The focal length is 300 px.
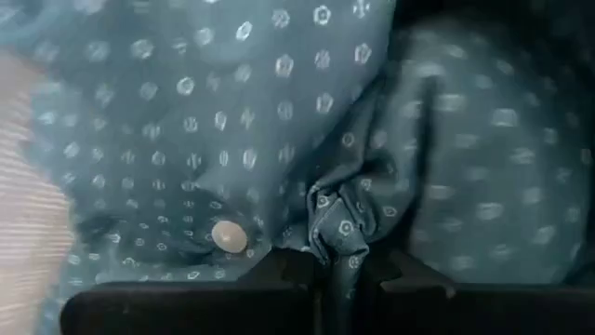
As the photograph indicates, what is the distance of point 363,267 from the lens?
7.1 cm

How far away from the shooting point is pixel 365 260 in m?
0.071

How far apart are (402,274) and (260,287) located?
0.036 m

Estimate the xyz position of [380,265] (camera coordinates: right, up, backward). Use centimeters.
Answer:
(1.8, -2.1, -6.5)

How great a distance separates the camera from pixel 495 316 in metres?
0.035

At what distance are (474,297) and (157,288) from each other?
37 mm

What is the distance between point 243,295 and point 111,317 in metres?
0.016

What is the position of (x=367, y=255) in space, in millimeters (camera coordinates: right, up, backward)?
(16, -20, -72)

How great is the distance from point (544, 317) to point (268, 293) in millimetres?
33

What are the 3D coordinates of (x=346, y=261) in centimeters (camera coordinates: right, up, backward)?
(1.2, -2.3, -7.6)

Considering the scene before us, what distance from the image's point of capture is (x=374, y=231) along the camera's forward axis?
83 millimetres

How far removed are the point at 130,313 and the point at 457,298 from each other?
3.9 centimetres

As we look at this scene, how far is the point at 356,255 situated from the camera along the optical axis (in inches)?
2.93

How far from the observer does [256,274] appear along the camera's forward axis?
6.1cm

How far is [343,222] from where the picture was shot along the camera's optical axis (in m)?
0.080

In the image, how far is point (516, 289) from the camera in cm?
3.5

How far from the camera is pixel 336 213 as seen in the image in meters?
0.082
